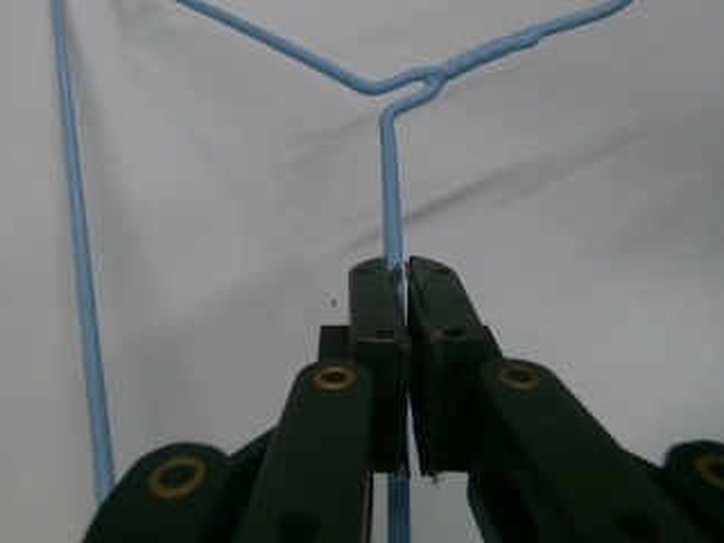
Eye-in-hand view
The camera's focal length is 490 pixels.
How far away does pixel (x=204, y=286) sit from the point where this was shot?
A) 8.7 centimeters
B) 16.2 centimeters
B
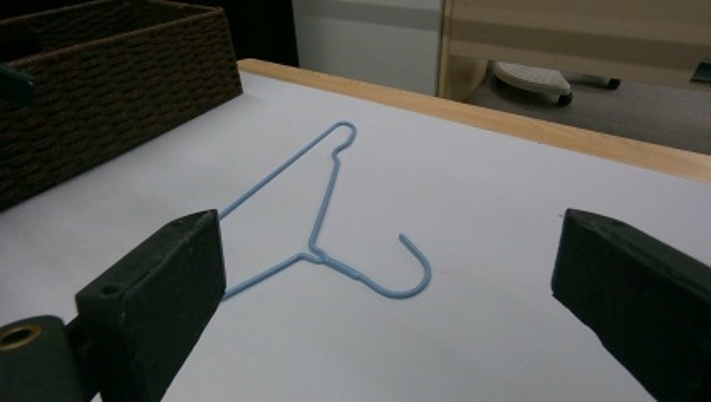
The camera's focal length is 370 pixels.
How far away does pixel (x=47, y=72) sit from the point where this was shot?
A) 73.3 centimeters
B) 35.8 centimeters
B
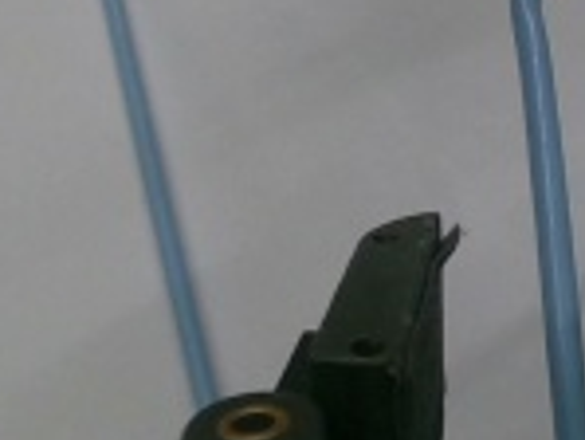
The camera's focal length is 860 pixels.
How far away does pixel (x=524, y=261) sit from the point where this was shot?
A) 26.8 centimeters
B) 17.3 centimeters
B
